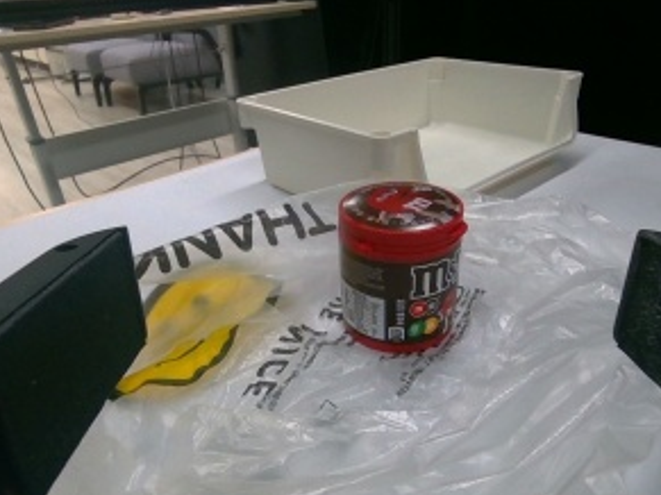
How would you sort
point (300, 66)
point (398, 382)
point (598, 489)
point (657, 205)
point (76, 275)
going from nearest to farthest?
point (76, 275)
point (598, 489)
point (398, 382)
point (657, 205)
point (300, 66)

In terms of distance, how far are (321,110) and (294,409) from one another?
37.5 centimetres

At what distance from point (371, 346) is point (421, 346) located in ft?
0.09

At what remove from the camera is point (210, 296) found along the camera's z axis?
27.2cm

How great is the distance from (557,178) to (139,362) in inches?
15.85

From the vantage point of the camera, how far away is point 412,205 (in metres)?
0.25

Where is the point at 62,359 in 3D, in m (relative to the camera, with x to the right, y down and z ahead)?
(-0.038, 0.016, 0.070)

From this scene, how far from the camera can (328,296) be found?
0.31 meters

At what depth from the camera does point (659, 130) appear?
23.73 inches

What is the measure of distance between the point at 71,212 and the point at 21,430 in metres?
0.45

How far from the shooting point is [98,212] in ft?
1.50

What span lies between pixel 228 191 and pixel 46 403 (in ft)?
1.41

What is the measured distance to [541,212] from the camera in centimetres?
32.7

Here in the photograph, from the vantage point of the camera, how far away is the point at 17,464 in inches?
2.42

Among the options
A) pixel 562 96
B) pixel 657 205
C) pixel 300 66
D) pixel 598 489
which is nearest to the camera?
pixel 598 489

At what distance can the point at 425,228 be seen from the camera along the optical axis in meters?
0.23

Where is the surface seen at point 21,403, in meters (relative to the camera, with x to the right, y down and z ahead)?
(-0.039, 0.020, 0.062)

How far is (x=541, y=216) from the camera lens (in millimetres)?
325

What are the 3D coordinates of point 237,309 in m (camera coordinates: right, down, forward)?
(-0.052, 0.035, 0.277)

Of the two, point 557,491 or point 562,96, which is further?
point 562,96

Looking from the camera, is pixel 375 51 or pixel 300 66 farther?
pixel 300 66

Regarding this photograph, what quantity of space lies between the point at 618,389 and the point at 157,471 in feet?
0.62

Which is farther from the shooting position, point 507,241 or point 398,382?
point 507,241
